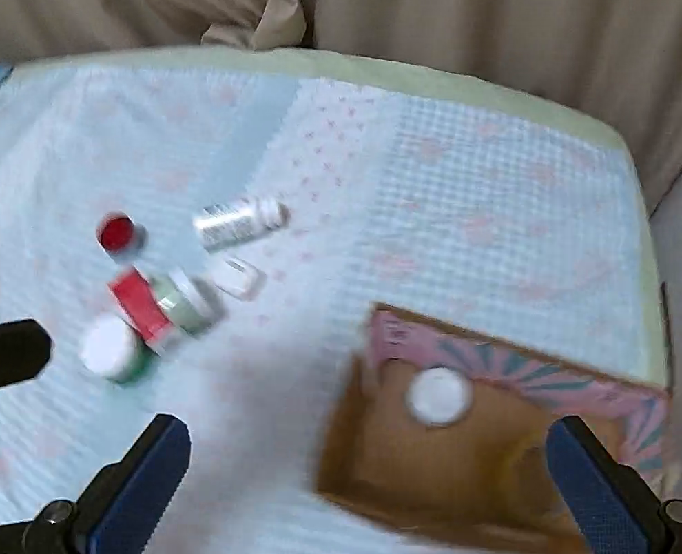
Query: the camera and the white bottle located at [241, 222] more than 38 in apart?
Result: nope
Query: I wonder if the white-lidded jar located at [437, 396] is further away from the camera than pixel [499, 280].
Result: nope
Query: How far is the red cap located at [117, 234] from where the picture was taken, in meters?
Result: about 0.505 m
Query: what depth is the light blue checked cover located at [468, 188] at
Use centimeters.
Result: about 54.6 cm
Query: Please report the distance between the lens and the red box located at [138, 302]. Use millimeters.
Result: about 447 mm
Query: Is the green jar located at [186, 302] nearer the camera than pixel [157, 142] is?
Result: yep
